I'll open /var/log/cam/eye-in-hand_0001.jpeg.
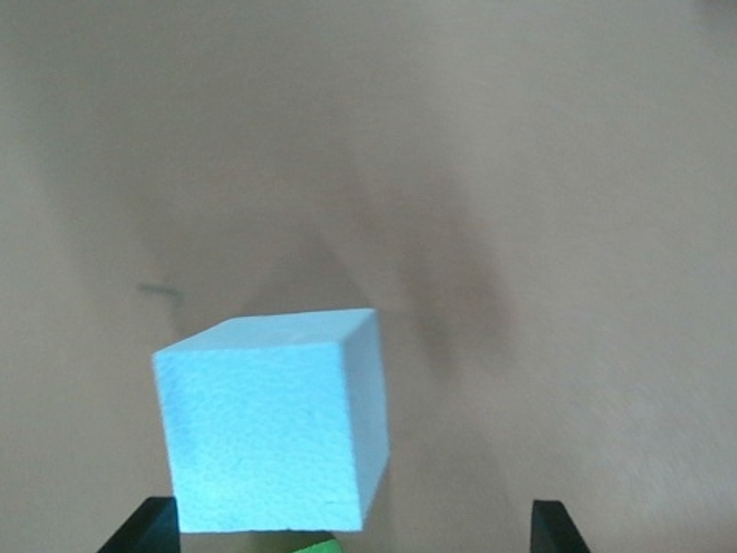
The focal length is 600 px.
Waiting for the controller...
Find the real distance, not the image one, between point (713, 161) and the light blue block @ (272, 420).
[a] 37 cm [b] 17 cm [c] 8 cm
[b] 17 cm
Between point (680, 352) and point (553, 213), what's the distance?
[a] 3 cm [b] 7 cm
[b] 7 cm
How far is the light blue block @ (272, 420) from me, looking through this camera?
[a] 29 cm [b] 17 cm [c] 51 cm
[b] 17 cm
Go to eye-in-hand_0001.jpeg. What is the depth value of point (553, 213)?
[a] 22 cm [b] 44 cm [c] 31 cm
[a] 22 cm
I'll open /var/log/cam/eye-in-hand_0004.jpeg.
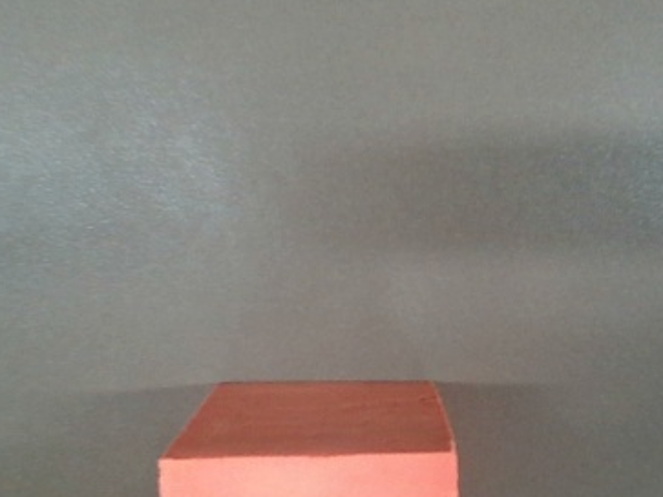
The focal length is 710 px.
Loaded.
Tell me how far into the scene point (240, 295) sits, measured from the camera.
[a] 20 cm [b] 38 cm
[a] 20 cm
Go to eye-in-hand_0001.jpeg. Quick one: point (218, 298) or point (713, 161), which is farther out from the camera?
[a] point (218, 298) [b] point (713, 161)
[a] point (218, 298)
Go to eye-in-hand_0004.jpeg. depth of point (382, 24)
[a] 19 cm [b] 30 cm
[a] 19 cm
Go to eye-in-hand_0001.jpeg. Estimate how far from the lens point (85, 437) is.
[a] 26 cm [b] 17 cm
[a] 26 cm
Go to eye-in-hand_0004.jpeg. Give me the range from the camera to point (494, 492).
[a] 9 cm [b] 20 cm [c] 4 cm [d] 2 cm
[b] 20 cm
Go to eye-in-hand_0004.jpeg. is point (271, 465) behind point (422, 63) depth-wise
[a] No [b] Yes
[a] No
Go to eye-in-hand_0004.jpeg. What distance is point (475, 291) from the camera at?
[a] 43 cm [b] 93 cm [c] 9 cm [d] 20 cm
[d] 20 cm
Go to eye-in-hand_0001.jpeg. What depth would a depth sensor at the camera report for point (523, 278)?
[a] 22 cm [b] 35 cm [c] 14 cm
[a] 22 cm
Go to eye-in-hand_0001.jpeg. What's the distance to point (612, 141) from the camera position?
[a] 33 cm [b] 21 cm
[b] 21 cm
